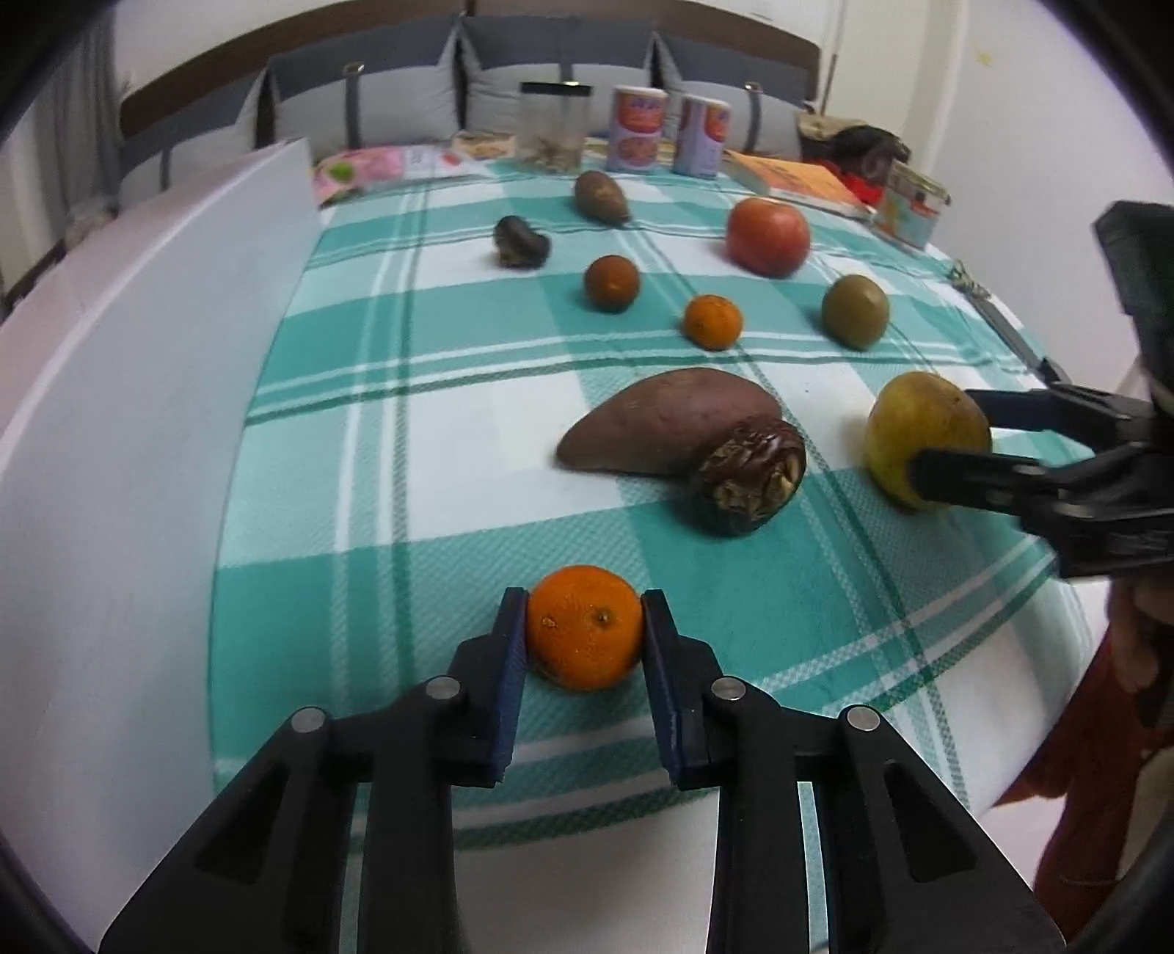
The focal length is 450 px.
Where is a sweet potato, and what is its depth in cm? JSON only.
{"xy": [670, 419], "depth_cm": 15.1}
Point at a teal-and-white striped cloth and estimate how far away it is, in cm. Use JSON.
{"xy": [397, 485], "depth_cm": 16.0}
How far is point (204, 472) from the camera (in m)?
0.131
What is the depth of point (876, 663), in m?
0.127
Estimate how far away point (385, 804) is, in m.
0.048
